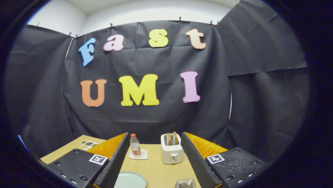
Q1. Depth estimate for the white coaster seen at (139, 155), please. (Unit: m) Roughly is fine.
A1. 0.55

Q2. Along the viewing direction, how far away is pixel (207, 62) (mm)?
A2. 867

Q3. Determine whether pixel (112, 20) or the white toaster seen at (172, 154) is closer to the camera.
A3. white toaster seen at (172, 154)

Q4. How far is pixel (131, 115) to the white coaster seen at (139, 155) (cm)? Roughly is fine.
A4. 42

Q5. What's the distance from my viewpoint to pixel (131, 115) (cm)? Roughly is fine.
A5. 86

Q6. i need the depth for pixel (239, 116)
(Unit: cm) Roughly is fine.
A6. 69

